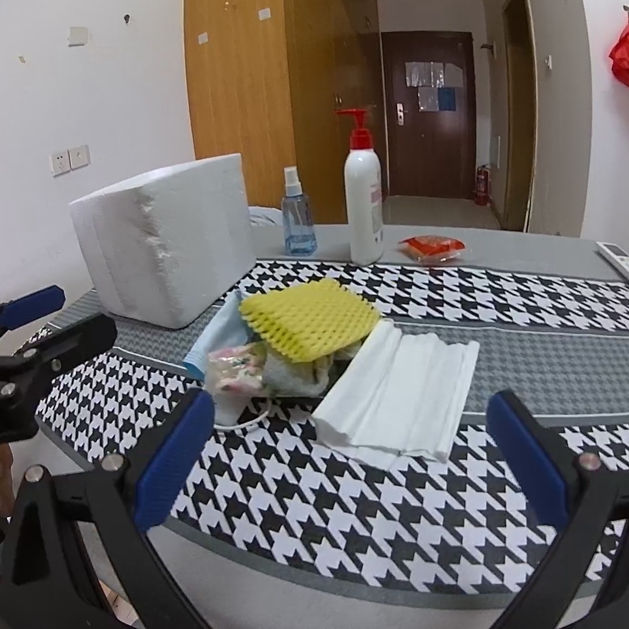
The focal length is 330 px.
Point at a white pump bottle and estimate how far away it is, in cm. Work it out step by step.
Position in the image: (363, 199)
Endpoints: (344, 188), (381, 184)
Size in the image = √((381 − 344)² + (188 − 184)²) = 37 px
Real size ≈ 4.6 cm
Distance = focal length × real size ÷ size in the image = 330 × 4.6 ÷ 37 = 41.0 cm
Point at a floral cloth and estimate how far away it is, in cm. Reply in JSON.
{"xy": [237, 368], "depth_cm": 20.8}
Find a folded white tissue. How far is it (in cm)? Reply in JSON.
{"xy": [403, 388], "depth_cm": 22.7}
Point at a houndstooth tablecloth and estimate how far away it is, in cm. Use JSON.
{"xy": [492, 513], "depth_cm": 14.2}
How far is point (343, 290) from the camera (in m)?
0.294
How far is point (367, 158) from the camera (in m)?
0.371
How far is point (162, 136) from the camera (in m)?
1.245
